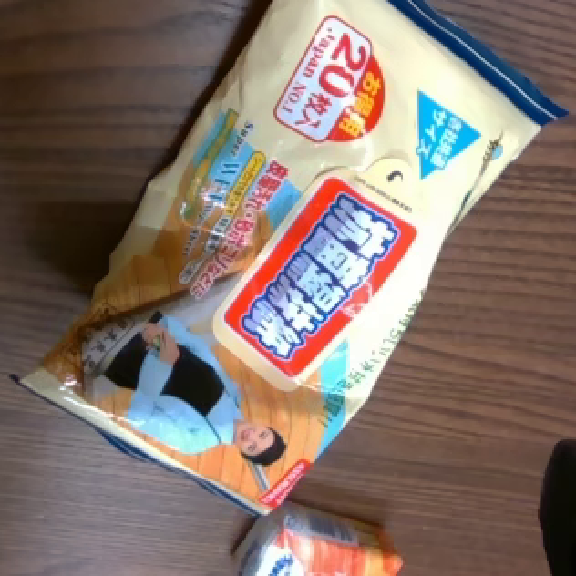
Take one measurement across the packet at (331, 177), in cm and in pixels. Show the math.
Real size ≈ 19.8 cm
Opposite edges: (147, 459), (437, 15)
Size in pixels = √((437 - 147)² + (459 - 15)²) = 530 px
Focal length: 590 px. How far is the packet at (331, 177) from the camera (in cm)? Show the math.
Distance = focal length · real size / size in pixels = 590 · 19.8 / 530 = 22.0 cm
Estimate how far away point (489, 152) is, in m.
0.226
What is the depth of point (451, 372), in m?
0.298
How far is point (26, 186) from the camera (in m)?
0.244
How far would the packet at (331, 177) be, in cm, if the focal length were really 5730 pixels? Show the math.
Distance = focal length · real size / size in pixels = 5730 · 19.8 / 530 = 214.1 cm
